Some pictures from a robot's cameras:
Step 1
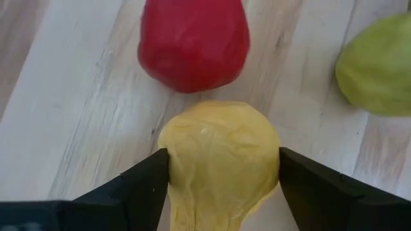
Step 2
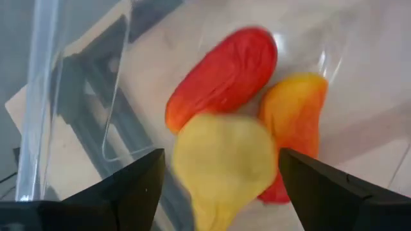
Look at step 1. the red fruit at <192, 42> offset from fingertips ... left by 1.7 cm, up by 5.5 cm, forward by 0.7 cm
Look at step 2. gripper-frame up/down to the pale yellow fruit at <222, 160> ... down by 3.1 cm
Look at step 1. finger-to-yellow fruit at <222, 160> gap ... 1.6 cm
